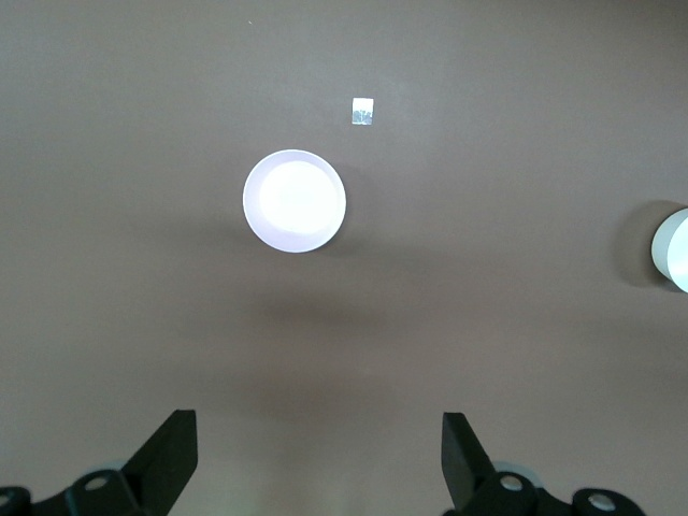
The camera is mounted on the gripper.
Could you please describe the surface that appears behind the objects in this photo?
It is a plain, smooth, greyish-brown surface with some soft shadows.

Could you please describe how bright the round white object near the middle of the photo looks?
It looks very bright, with its centre washed out to almost pure white.

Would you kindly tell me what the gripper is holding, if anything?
It isn't holding anything.

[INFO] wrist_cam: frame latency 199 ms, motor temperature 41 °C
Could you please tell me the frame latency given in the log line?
199 ms

Depth to point (605, 97), please. In inches, please. Round it.
20 inches

If I'm looking through this camera, how far away is point (414, 167) in inches? Round it.
21 inches

does point (69, 46) sit further than 8.3 inches away from the lens
yep

Report the depth value at the white bowl near (292, 200). In inches, please. Round it.
21 inches

